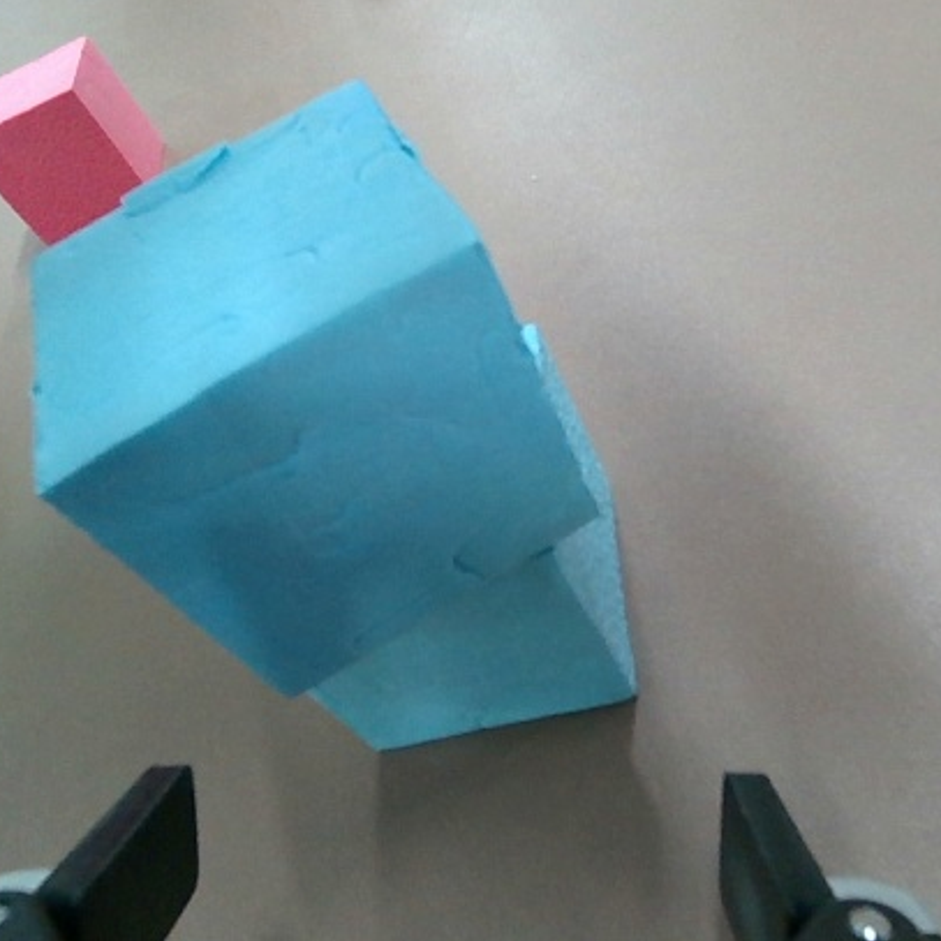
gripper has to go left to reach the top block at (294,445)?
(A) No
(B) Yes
(B)
